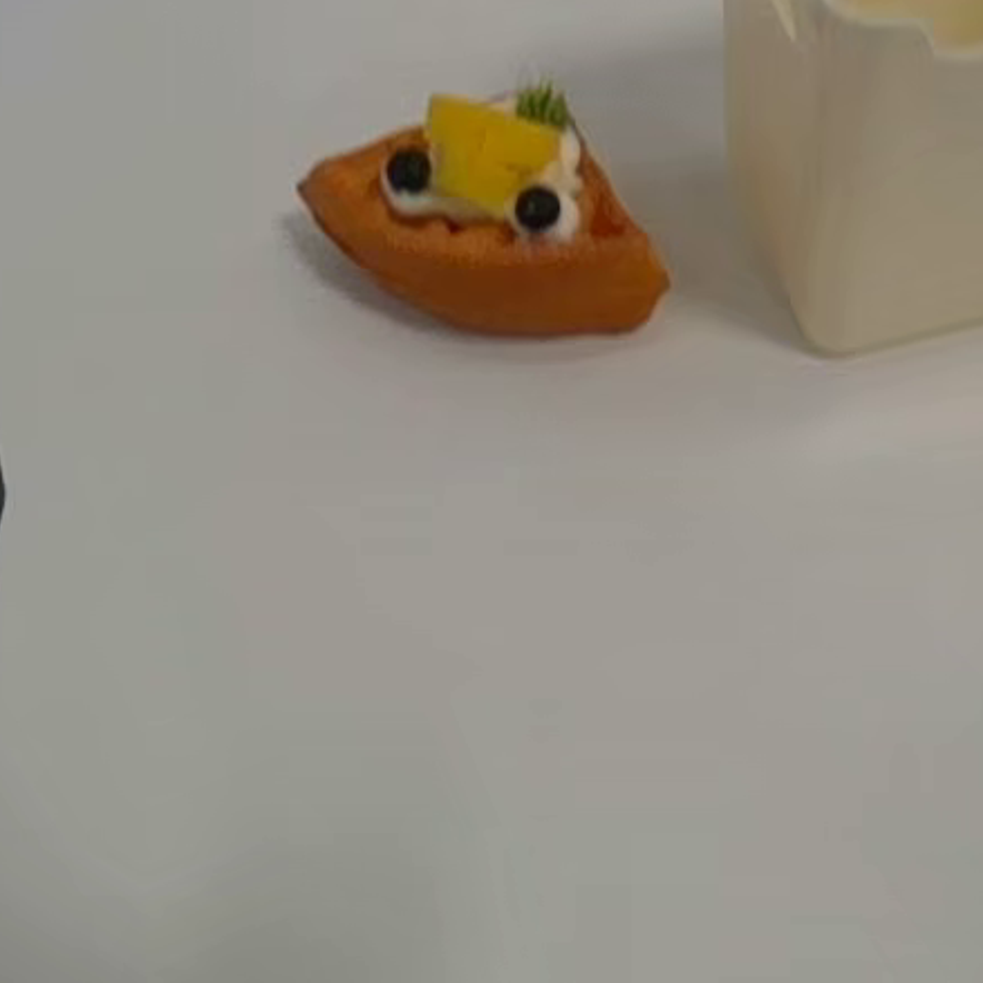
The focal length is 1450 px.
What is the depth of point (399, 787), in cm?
35.8
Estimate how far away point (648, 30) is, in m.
0.491
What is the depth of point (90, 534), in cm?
41.4
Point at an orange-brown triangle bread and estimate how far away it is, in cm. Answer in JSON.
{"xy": [495, 281], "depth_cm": 40.3}
